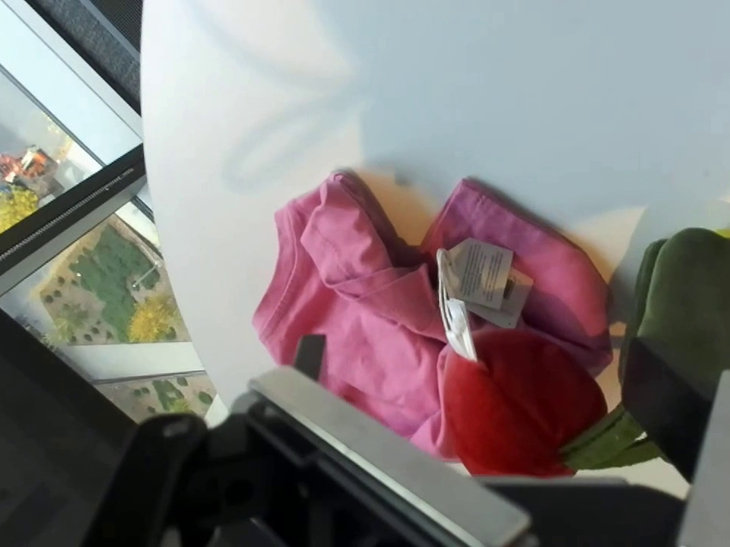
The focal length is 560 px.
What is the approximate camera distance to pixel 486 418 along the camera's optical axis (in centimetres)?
24.2

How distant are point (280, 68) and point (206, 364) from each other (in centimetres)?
27.4

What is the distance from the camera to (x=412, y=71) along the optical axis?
0.27 m

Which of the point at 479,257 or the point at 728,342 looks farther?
the point at 479,257

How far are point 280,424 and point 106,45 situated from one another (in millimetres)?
1464

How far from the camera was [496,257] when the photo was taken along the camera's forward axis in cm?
29.9

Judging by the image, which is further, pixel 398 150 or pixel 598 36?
pixel 398 150

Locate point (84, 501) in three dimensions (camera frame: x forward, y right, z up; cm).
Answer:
(88.5, -44.1, -36.1)

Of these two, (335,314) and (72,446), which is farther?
(72,446)

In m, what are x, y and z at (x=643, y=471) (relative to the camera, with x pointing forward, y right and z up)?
(0.364, 0.183, -0.130)

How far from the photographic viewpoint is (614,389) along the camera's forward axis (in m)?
0.31

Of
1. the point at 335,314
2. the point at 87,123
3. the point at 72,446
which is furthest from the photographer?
the point at 87,123

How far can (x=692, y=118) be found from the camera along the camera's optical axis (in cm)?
23.5

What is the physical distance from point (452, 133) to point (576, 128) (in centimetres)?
5.9

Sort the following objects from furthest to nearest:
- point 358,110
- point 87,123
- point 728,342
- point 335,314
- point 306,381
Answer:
point 87,123, point 335,314, point 358,110, point 728,342, point 306,381

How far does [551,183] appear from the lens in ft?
0.90

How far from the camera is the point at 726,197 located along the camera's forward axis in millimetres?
248

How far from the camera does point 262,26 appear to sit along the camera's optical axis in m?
0.28

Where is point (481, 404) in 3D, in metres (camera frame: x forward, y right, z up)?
(0.243, 0.051, -0.057)

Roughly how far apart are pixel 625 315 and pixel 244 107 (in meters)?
0.24

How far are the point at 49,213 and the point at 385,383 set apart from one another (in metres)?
0.95

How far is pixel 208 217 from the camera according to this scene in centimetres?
37.7

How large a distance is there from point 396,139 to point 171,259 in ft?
0.69
